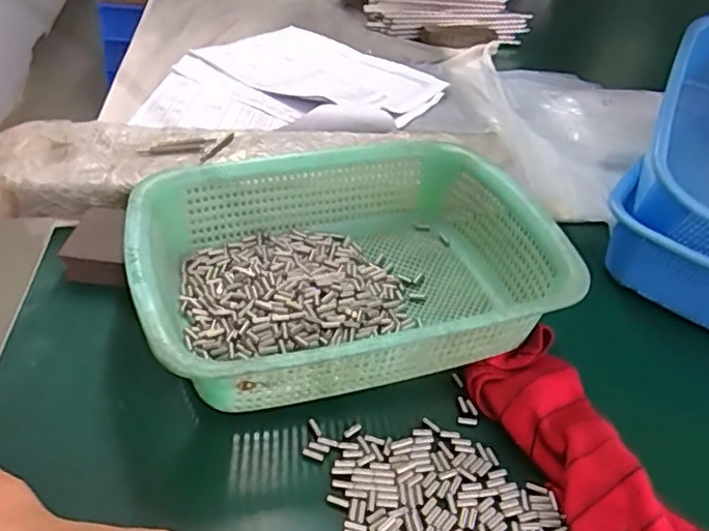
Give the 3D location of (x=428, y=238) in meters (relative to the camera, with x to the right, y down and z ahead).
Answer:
(0.066, -0.024, 0.561)

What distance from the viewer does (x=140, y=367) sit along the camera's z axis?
0.42m

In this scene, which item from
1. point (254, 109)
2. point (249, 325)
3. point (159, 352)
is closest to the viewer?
point (159, 352)

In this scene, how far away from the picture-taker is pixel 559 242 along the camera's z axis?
447mm

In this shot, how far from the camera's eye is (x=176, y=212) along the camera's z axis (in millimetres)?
491

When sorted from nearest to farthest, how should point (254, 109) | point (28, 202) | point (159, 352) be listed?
point (159, 352), point (28, 202), point (254, 109)

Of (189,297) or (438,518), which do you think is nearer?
(438,518)

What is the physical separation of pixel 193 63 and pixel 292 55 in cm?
15.4

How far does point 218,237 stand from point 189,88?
1.071 ft

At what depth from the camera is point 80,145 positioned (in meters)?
0.55

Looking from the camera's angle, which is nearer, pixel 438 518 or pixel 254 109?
pixel 438 518

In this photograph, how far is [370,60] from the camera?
88.8 cm

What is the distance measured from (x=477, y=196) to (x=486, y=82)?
0.43 metres

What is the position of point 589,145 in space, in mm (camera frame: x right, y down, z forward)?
(282, -145, 754)

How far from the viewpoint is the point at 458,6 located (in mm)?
1073

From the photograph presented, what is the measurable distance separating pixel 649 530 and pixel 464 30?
0.87 meters

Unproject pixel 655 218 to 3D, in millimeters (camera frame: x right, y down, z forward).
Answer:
(256, -40, 535)

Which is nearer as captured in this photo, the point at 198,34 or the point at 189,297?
the point at 189,297

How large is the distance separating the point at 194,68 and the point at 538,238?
531 mm

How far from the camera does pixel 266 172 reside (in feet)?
1.68

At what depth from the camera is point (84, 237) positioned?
1.735ft

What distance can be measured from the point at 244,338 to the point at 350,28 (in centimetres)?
75.4

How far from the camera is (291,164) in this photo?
0.52 meters
